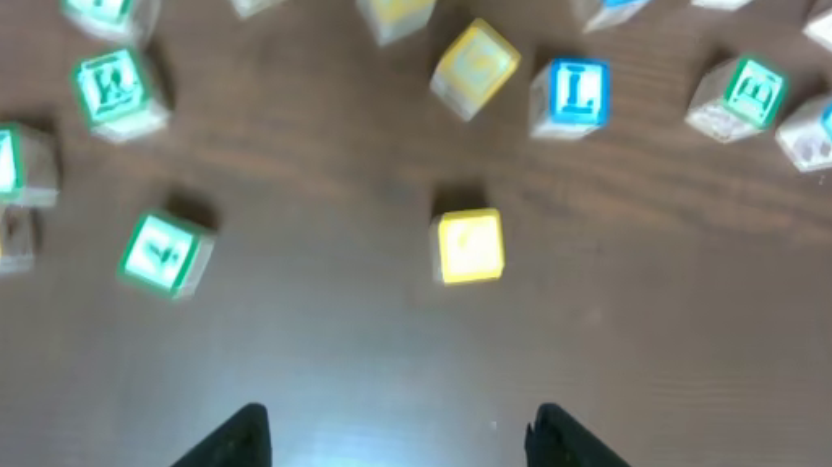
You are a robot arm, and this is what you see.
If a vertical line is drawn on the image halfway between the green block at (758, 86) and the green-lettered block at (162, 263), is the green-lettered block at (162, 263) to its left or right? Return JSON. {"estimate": "left"}
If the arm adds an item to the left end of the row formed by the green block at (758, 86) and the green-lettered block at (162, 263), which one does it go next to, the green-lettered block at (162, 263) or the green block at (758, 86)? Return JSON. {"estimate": "the green-lettered block"}
